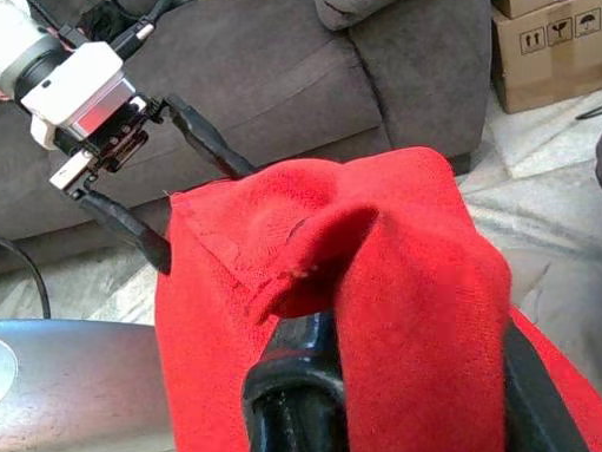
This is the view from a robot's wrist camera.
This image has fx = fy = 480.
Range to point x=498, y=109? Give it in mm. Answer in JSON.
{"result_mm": 1052}
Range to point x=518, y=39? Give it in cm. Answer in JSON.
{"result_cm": 89.6}
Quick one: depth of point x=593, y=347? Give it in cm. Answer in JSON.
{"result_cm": 53.9}
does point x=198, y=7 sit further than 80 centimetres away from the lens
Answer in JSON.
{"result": true}
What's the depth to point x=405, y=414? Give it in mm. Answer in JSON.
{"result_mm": 55}
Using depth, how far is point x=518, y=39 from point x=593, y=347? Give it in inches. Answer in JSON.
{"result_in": 24.7}
